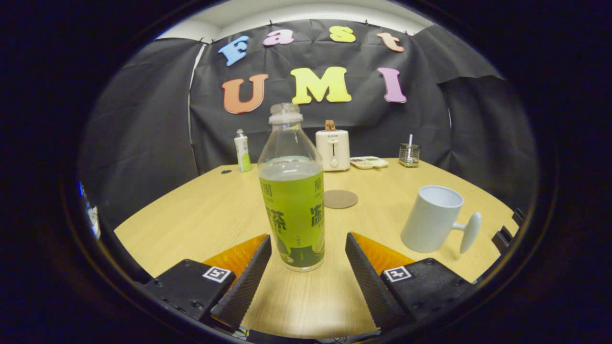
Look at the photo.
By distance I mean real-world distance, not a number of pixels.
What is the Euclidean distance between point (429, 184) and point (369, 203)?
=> about 25.8 cm
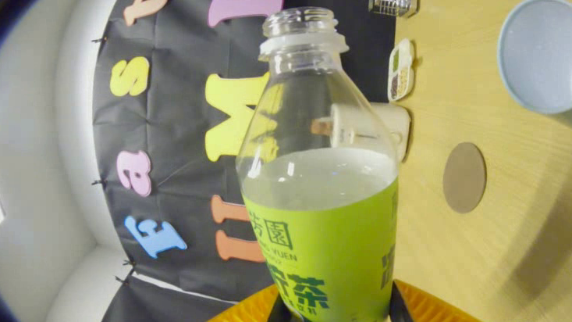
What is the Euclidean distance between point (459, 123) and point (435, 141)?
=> about 9.9 cm
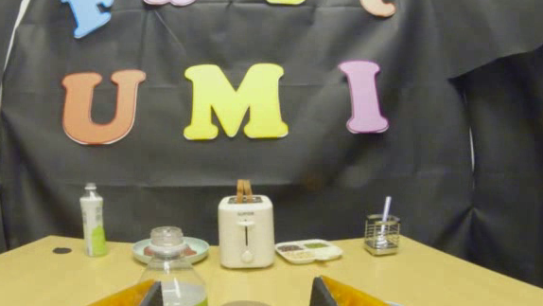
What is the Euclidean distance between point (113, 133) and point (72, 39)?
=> about 48.3 cm
